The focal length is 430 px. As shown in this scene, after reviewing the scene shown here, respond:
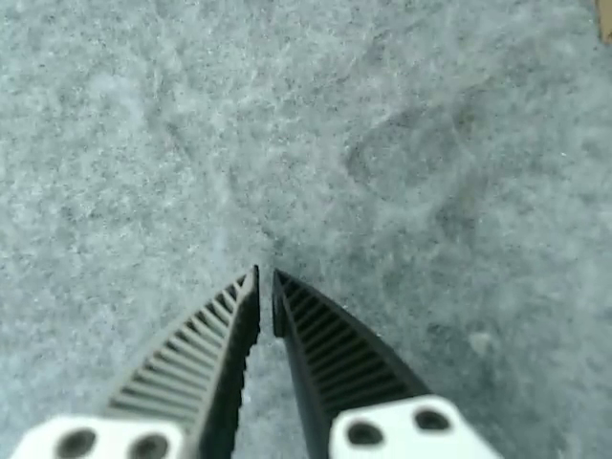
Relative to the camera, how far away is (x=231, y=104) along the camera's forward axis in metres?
0.17

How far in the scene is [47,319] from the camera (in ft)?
0.53

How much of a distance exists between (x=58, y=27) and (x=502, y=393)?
22.2 cm

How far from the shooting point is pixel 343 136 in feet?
0.53

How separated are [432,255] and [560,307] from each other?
0.04 metres

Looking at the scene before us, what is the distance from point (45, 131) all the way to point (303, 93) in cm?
10.4

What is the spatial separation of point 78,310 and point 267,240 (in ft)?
0.24

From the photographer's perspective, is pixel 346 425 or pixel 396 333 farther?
pixel 396 333

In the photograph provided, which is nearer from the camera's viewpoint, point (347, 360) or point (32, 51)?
point (347, 360)

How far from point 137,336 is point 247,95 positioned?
10.0 cm

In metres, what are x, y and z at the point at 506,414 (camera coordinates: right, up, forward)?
(0.066, -0.059, 0.141)

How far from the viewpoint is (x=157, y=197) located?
165 mm

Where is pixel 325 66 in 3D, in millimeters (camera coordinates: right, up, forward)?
(8, 65, 168)

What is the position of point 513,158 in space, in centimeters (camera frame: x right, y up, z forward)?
(7.5, 2.7, 15.6)

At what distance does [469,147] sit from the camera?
0.518 feet

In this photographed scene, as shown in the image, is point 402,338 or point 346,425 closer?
point 346,425

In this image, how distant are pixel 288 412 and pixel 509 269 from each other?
0.09m

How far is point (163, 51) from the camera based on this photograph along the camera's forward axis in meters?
0.17

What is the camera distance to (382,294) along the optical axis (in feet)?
0.50

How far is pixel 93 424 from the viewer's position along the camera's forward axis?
0.07 meters

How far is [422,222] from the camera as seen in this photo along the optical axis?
15.5 centimetres
